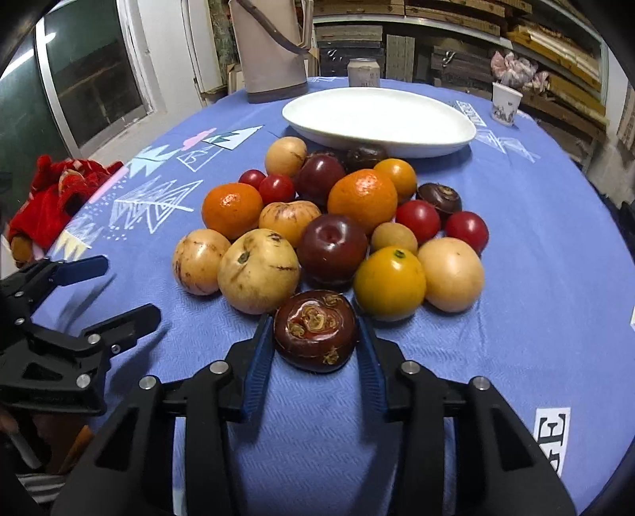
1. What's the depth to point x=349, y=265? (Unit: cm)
12.3cm
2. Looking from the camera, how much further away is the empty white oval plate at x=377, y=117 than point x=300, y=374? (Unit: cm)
19.8cm
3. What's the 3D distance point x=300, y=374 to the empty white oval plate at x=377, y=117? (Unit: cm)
35.1cm
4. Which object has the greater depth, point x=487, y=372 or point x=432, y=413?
point x=487, y=372
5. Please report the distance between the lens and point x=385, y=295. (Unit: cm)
10.8cm
